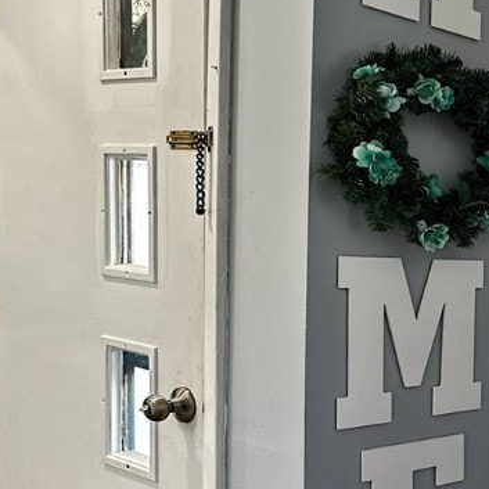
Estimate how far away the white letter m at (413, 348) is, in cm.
189.0
